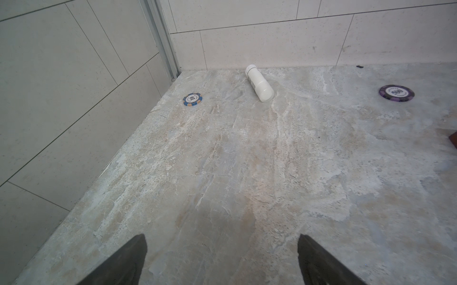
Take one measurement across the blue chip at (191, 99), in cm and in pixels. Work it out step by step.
Actual size ≈ 4.0 cm
Edges: (183, 102), (201, 96)
Apparent size = sqrt((201 - 183)^2 + (102 - 96)^2) = 19 px
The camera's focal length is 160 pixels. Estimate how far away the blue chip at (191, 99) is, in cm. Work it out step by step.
Distance = focal length * actual size / apparent size = 160 * 4.0 / 19 = 33.7 cm
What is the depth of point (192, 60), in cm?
43.2
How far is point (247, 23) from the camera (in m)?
0.341
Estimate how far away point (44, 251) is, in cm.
17.7
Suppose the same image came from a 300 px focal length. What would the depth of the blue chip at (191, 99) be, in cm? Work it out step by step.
Distance = focal length * actual size / apparent size = 300 * 4.0 / 19 = 63.2 cm
